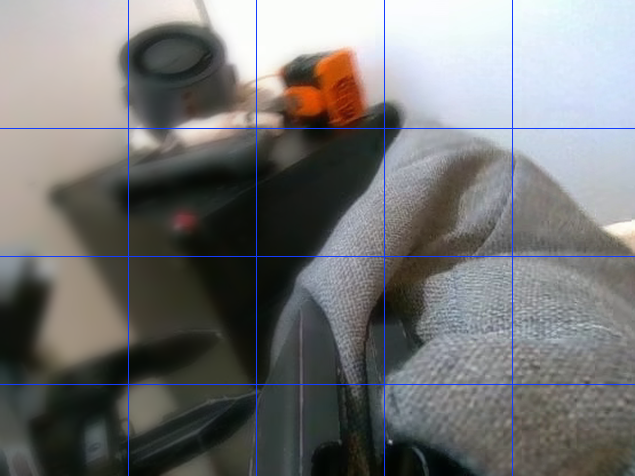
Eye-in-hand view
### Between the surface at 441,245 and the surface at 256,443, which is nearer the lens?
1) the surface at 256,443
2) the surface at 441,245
1

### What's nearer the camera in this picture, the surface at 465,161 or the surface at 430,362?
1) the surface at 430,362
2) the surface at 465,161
1

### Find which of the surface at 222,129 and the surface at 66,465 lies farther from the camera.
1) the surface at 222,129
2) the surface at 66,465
1

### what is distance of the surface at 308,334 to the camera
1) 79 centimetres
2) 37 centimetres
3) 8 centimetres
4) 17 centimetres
3

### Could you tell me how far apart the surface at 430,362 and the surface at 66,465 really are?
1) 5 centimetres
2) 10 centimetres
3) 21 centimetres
3

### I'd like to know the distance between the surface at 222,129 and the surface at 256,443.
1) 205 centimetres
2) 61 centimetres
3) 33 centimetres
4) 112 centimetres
2

